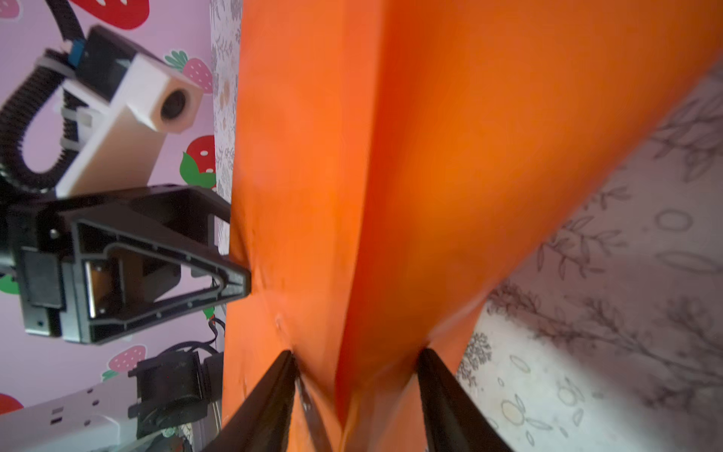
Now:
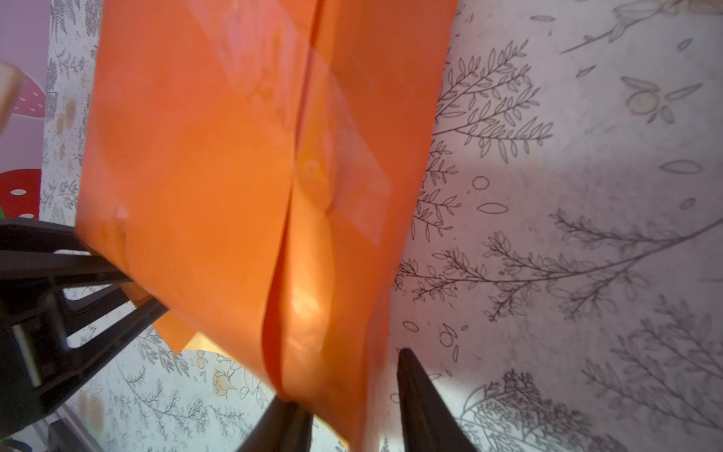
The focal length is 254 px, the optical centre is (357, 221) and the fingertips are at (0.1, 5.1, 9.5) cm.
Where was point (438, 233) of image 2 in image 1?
[579, 273]
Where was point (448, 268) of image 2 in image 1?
[586, 319]
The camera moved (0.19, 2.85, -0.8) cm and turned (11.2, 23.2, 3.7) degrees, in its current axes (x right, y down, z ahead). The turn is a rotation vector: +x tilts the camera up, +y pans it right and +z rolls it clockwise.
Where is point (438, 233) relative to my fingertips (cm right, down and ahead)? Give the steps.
Match in image 1: (579, 273)
Lens distortion: small
Without the rotation = (579, 273) rotated by (-11.2, -23.2, -3.7) degrees = (449, 301)
Disparity in y = 301 − 233 = 68 px
Pixels from centre = 301 − 221 = 80 px
Depth = (focal length × move down − pixels from centre × move ahead) ÷ disparity = (254 × 2.85 − 80 × (-0.8)) ÷ 68 = (723.9 − (-64)) ÷ 68 = 787.9 ÷ 68 = 11.6 cm
Right of the camera = (x − centre x) × depth ÷ focal length = (438 − 357) × 11.6 ÷ 254 = 3.7 cm
Down from the camera = (y − centre y) × depth ÷ focal length = (233 − 221) × 11.6 ÷ 254 = 0.5 cm
From the fingertips = (right, down, depth) − fingertips = (3.7, 0.5, 11.6) − (0.1, 5.1, 9.5) = (3.6, -4.6, 2.1) cm
Is that point where the fingertips would close? no
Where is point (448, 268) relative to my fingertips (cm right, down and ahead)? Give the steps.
Match in image 1: (586, 319)
Lens distortion: small
Without the rotation = (586, 319) rotated by (-11.2, -23.2, -3.7) degrees = (460, 340)
Disparity in y = 340 − 268 = 72 px
Pixels from centre = 340 − 221 = 119 px
Depth = (focal length × move down − pixels from centre × move ahead) ÷ disparity = (254 × 2.85 − 119 × (-0.8)) ÷ 72 = (723.9 − (-95.2)) ÷ 72 = 819.1 ÷ 72 = 11.4 cm
Right of the camera = (x − centre x) × depth ÷ focal length = (448 − 357) × 11.4 ÷ 254 = 4.1 cm
Down from the camera = (y − centre y) × depth ÷ focal length = (268 − 221) × 11.4 ÷ 254 = 2.1 cm
From the fingertips = (right, down, depth) − fingertips = (4.1, 2.1, 11.4) − (0.1, 5.1, 9.5) = (4.0, -3.0, 1.9) cm
Is that point where the fingertips would close? no
